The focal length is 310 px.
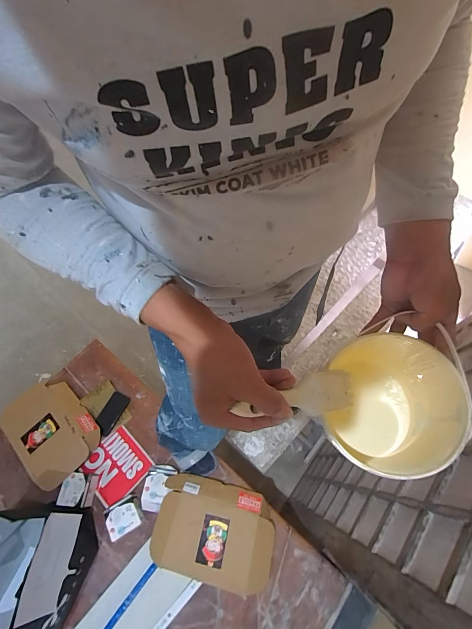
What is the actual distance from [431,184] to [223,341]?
0.287m

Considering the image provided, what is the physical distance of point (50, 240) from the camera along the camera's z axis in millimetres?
287

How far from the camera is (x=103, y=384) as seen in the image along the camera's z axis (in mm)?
1165

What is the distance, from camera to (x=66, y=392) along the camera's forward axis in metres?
1.132

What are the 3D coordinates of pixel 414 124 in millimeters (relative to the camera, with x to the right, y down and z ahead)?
(192, -204, 333)

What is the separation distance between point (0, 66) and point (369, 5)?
185 millimetres

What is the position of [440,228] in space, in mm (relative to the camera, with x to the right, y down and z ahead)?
(226, -95, 342)

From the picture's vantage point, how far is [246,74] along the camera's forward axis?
0.168m

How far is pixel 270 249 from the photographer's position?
0.285 meters

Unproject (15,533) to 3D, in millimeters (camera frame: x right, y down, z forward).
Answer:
(-651, 646, 914)

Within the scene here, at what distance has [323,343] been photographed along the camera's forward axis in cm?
129.4

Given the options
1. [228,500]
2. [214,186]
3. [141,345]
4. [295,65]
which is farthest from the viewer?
[141,345]

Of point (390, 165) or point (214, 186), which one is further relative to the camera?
point (390, 165)

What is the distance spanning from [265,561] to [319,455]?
87.8 cm

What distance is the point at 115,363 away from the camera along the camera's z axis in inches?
48.07

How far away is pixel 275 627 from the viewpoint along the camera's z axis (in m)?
0.870

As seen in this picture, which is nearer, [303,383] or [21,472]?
[303,383]

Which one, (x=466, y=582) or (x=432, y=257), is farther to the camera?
(x=466, y=582)

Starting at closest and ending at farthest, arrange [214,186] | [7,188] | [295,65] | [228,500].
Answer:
[295,65]
[214,186]
[7,188]
[228,500]

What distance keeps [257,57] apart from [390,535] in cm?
89.3

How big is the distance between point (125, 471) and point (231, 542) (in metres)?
0.410

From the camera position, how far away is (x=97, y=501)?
3.254 feet

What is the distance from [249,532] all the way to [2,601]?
728 mm
